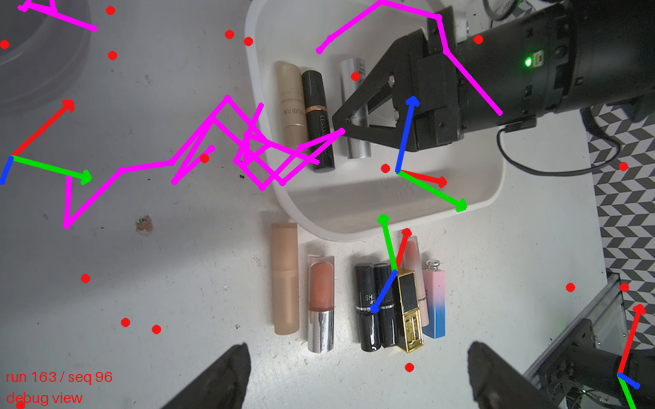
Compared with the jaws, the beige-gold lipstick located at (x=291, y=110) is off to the left.
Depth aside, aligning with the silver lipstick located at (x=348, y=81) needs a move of 0 centimeters to the right and 10 centimeters up.
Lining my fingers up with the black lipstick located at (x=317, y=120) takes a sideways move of 3 centimeters to the left.
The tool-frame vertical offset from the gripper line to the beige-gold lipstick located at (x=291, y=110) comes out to 8 centimeters up.
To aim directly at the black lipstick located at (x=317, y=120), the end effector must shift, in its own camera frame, up.
